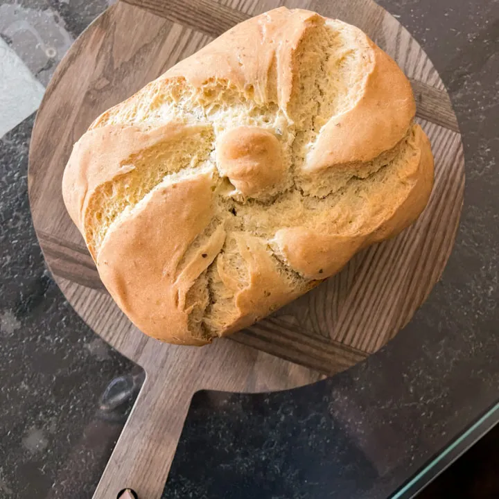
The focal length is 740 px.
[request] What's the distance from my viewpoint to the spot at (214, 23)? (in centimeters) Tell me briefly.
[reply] Around 49.6 cm.
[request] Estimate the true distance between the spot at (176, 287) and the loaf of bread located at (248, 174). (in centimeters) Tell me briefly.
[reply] Somewhere around 7.3 cm.
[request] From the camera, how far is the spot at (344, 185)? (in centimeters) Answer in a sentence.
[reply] I'd estimate 42.0 cm.
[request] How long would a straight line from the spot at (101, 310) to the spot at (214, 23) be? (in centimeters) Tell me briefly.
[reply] Roughly 20.6 cm.
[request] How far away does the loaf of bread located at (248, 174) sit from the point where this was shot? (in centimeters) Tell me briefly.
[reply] Maybe 39.9 cm.
